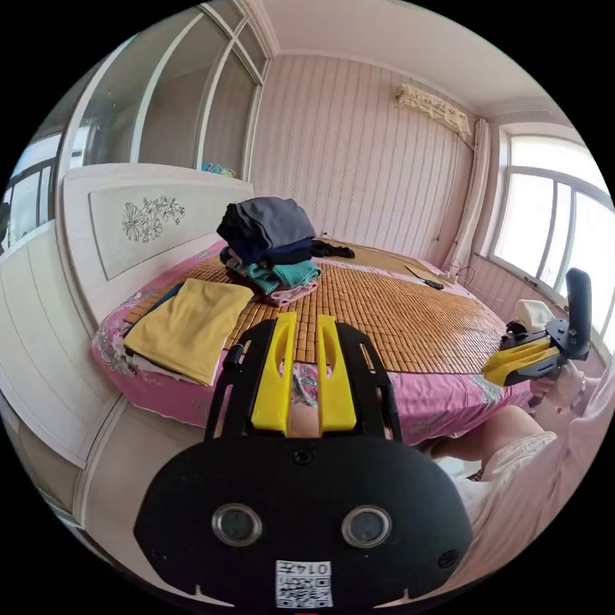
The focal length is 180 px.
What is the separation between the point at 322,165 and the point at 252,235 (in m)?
1.767

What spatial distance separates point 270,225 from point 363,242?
73.74 inches

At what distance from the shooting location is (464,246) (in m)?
1.800

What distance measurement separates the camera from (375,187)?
1.708m

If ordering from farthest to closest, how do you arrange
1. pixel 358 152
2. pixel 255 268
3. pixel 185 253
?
pixel 358 152
pixel 185 253
pixel 255 268

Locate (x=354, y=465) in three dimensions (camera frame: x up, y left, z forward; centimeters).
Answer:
(-4.7, -1.4, 4.1)

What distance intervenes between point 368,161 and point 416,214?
82.5 cm

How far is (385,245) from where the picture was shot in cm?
208.2

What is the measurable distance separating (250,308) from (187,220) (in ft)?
2.352

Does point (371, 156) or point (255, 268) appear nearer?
point (255, 268)

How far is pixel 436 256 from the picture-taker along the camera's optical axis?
2.004m

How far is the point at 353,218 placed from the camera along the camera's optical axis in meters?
1.957

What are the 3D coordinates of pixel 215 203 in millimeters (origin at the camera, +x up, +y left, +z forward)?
(677, 595, 999)

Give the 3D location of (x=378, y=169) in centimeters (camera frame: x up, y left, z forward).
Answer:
(151.5, -76.9, 158.0)

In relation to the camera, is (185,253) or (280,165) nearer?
(185,253)

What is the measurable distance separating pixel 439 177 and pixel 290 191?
5.727 feet

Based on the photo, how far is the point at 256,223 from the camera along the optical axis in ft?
1.604

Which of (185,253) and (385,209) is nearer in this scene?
(185,253)

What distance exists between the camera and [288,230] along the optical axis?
0.552 meters

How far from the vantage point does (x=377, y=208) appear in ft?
6.035

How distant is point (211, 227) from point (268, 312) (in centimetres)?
84.1

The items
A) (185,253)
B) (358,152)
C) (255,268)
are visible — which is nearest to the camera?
(255,268)

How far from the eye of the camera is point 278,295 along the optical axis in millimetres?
587
